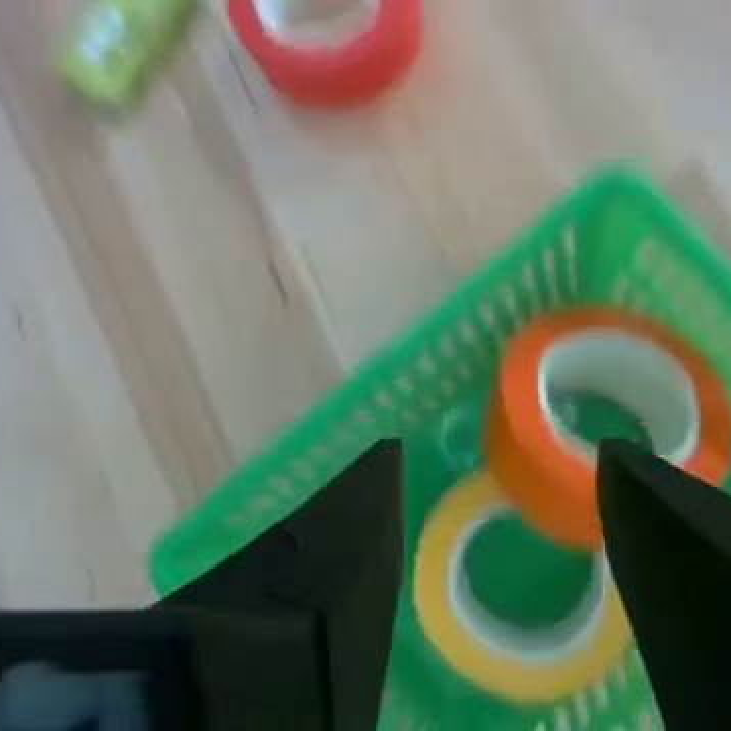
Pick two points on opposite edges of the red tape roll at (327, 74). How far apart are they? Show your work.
Real size ≈ 5.5 cm
Edge pixels: (250, 53), (417, 53)
Apparent size = 417 - 250 = 167 px
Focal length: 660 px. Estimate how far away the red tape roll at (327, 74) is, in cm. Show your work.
Distance = focal length * real size / apparent size = 660 * 5.5 / 167 = 21.7 cm
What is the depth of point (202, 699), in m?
0.035
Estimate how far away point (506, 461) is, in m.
0.170
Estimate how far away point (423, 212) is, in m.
0.226
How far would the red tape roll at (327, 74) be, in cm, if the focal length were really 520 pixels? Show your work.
Distance = focal length * real size / apparent size = 520 * 5.5 / 167 = 17.1 cm
